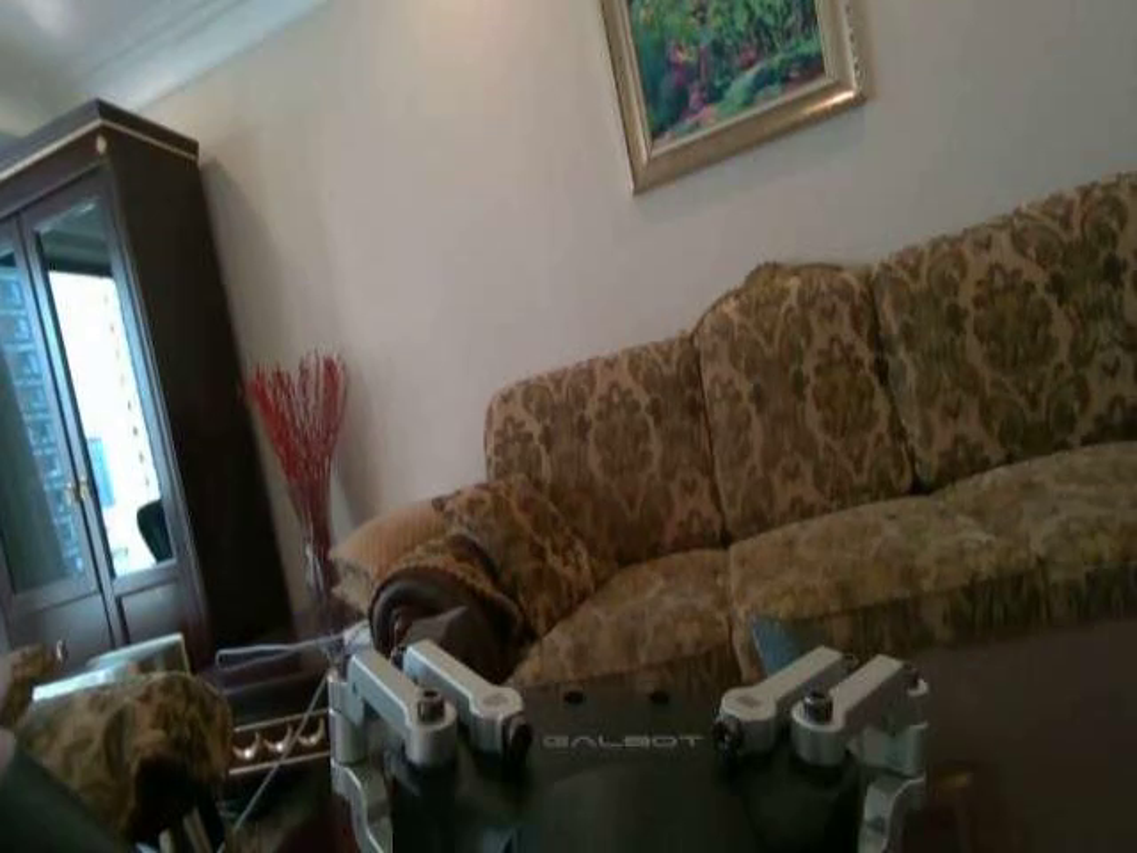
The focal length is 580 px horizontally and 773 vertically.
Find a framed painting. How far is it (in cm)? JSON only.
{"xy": [716, 75], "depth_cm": 194.6}
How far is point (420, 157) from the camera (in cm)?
222.3
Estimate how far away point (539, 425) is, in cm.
185.8
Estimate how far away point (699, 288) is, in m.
2.007
